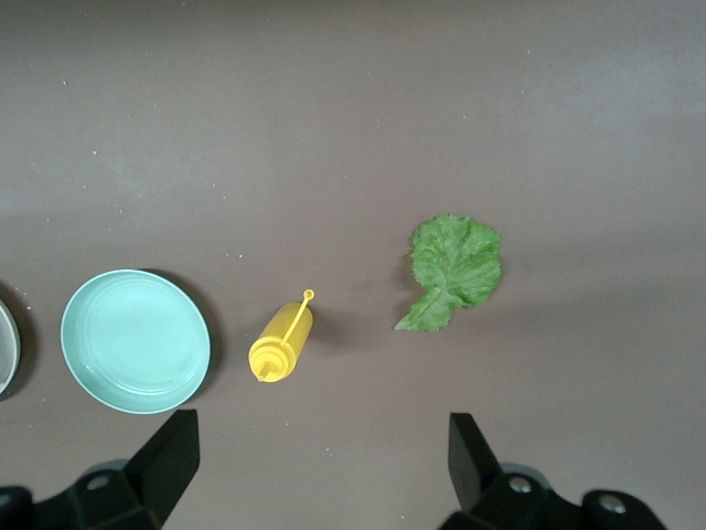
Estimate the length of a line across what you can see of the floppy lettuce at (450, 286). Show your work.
Physical span: about 14.3 cm
Endpoints: (443, 327), (464, 216)
Apparent span = sqrt((464 - 443)^2 + (327 - 216)^2) = 113 px
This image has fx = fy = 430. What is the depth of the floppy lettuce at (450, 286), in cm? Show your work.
Depth = focal length * physical span / apparent span = 430 * 14.3 / 113 = 54.4 cm
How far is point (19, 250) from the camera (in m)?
0.562
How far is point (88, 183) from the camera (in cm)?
54.3
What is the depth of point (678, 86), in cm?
49.8
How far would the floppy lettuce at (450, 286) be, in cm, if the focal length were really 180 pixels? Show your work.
Depth = focal length * physical span / apparent span = 180 * 14.3 / 113 = 22.8 cm
